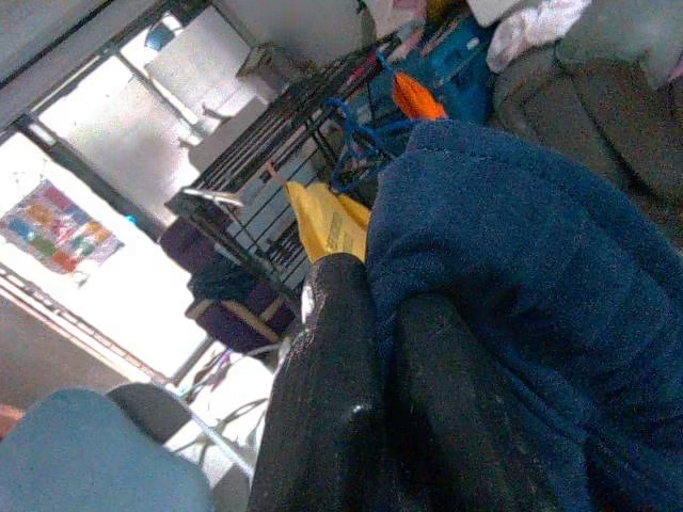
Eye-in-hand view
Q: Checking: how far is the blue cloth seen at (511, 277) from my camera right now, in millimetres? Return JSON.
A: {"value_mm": 78}
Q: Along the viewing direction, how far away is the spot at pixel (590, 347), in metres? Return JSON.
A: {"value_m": 0.084}
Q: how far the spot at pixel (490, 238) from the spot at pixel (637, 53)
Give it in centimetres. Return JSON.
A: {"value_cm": 100.8}
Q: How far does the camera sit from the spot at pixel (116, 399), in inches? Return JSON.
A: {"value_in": 36.3}
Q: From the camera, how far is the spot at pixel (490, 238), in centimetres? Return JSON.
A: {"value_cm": 7.7}
